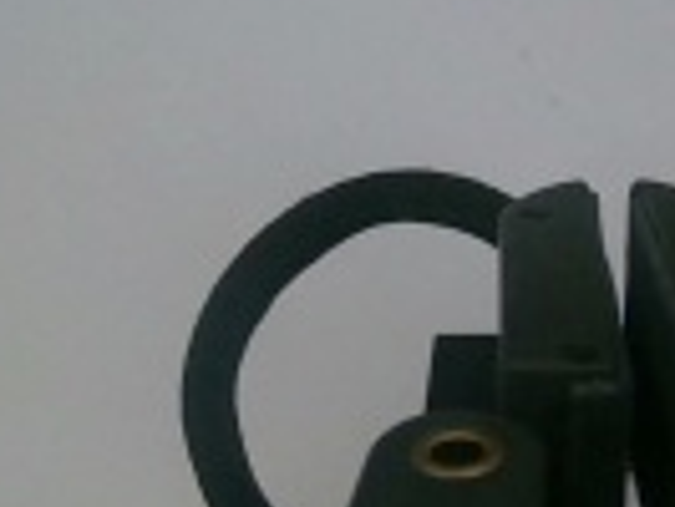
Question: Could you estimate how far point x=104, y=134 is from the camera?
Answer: 30.8cm

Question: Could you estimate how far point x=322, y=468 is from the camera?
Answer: 24.5cm

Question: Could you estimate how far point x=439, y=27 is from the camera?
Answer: 33.1cm

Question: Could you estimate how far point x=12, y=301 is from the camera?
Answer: 27.6cm

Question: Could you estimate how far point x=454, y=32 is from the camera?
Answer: 32.9cm

